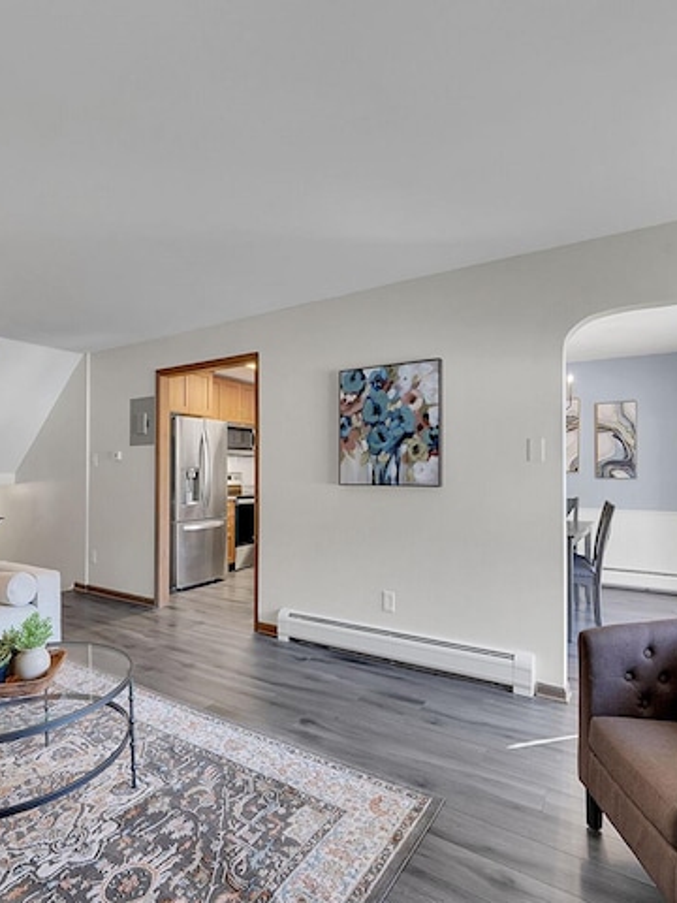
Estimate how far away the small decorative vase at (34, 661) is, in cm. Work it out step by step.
Endpoints: (12, 663), (50, 663)
True span ≈ 14.8 cm
Span in pixels = 50 − 12 = 38 px
Focal length ≈ 530 px
Distance from the camera = focal length × true span ÷ span in pixels = 530 × 14.8 ÷ 38 = 206.4 cm
